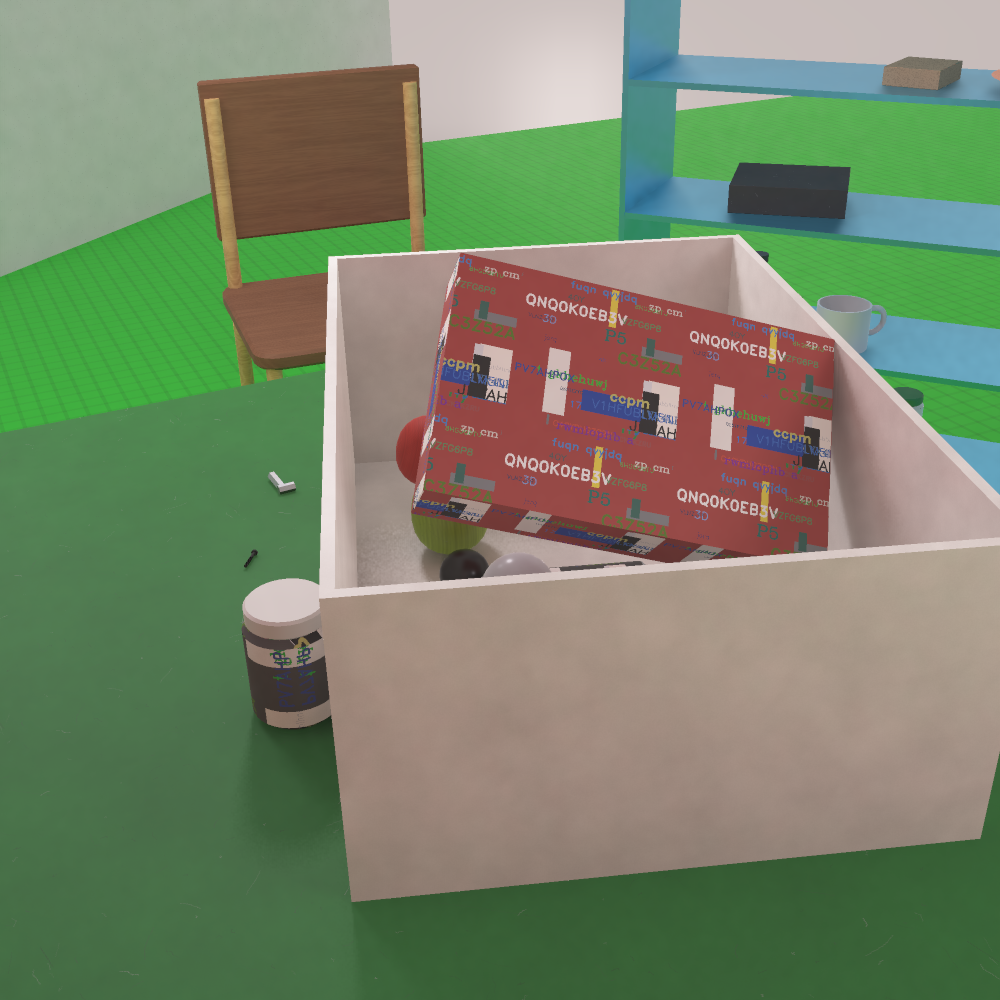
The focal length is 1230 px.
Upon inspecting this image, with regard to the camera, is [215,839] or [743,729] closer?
[743,729]

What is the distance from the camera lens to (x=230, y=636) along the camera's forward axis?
1.001m

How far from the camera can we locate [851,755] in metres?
0.739

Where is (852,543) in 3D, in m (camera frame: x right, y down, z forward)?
(0.271, 0.033, 0.944)

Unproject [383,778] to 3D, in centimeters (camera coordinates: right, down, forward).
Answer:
(-6.7, 16.0, 70.6)

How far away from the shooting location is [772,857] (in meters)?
0.772

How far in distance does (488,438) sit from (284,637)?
0.649ft

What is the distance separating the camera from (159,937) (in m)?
0.728

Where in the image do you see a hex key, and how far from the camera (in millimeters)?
(281, 485), 1215 millimeters

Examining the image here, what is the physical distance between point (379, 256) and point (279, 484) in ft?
0.803

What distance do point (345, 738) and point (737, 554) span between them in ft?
1.096

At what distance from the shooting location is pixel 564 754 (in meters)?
0.713

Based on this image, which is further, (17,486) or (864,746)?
(17,486)

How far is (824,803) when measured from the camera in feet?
2.477

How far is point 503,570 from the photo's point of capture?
2.979 feet

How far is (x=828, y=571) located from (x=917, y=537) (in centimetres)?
18.5

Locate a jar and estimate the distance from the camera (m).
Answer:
(286, 654), 0.856 m

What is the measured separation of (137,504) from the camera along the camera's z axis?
1.204 meters

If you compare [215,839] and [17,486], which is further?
[17,486]
